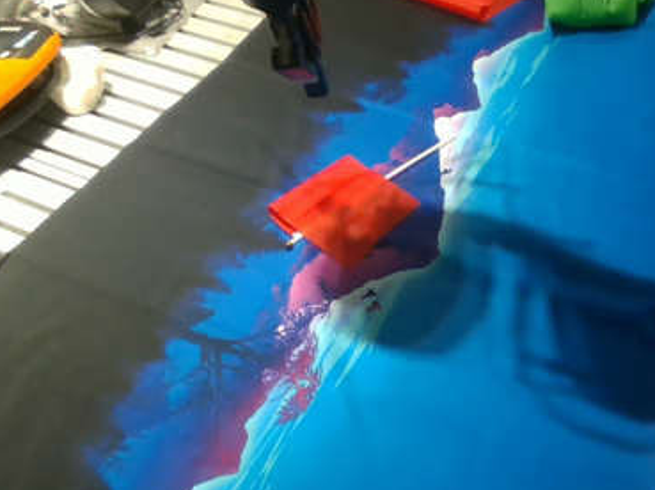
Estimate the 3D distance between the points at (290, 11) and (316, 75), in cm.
9.2
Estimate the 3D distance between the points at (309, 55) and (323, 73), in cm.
4.9
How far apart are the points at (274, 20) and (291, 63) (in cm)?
4.0
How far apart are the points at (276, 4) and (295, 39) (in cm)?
4.4
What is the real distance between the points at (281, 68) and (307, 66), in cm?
2.9
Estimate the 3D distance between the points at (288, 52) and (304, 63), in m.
0.02
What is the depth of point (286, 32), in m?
0.73
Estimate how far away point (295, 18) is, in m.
0.74
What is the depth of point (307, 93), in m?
0.82
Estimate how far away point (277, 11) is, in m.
0.72
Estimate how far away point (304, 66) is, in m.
0.75
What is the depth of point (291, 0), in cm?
71.3
